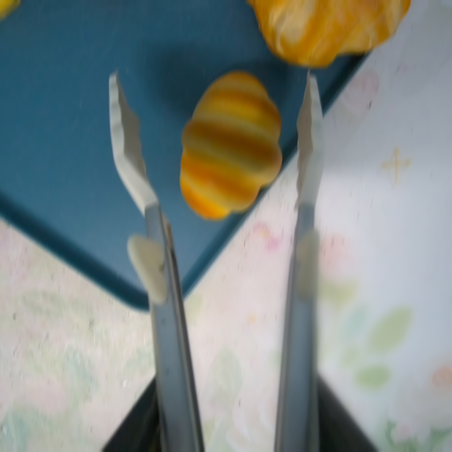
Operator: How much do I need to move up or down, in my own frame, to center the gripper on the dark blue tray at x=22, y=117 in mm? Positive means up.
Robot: +77
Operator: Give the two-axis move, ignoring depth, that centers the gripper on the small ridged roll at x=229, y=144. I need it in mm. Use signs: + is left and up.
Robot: (+0, +66)
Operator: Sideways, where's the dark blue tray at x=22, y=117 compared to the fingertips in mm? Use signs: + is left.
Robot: +148
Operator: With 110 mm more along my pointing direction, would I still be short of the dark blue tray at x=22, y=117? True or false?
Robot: True.
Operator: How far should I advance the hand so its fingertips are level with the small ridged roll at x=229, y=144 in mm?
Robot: 95
